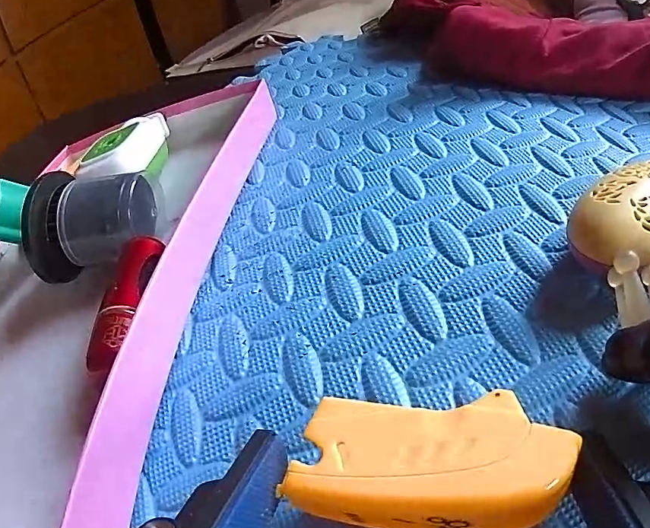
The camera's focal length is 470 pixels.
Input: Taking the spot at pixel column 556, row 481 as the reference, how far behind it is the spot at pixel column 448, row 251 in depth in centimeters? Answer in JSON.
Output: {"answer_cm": 9.4}
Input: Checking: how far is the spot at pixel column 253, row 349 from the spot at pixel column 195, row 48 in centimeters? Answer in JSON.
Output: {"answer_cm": 134.1}
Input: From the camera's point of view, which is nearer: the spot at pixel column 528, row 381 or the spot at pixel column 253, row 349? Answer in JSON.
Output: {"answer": "spot at pixel column 528, row 381"}
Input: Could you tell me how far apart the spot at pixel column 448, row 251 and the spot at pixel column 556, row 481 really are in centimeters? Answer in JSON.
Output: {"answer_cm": 10.6}
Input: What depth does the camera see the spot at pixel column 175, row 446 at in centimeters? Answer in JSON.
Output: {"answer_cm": 14.5}
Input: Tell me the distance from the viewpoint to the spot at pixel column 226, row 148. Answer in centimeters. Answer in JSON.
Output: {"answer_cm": 22.1}
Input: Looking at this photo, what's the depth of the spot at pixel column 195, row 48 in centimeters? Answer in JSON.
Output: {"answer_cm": 126.1}
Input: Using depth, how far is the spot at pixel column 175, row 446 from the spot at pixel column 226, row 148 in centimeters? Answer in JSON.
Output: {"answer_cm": 13.8}
